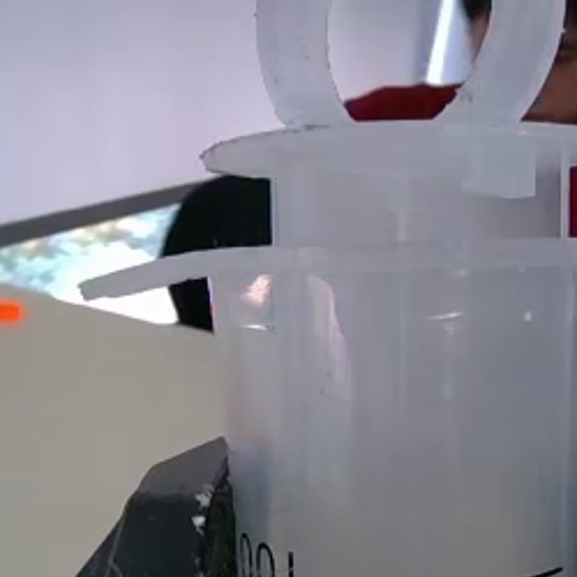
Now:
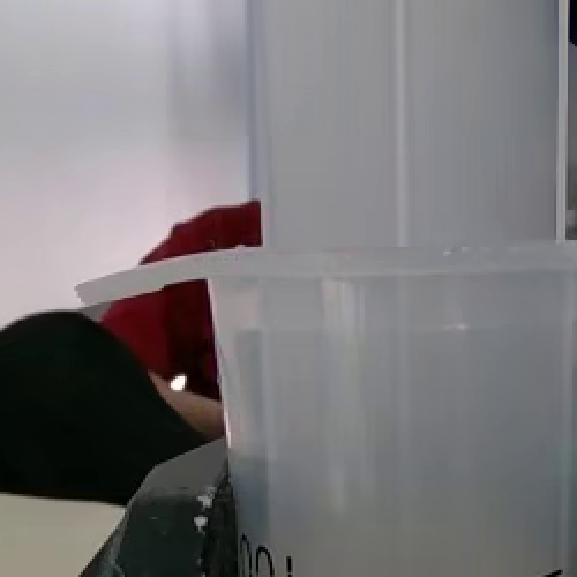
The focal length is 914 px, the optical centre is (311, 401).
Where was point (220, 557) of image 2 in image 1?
on the gripper
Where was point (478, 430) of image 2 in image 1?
moved
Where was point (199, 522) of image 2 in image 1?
on the gripper
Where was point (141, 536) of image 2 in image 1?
on the gripper
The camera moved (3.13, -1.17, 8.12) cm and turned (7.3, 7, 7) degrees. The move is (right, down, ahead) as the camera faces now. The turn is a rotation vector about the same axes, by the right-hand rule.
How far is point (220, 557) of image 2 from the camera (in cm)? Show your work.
Same point in image 1: it moves with the camera, so can't triangulate
Depth ≈ 8.4 cm
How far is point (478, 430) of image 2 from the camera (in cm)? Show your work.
Same point in image 1: it moved, so can't triangulate
Depth ≈ 7.8 cm
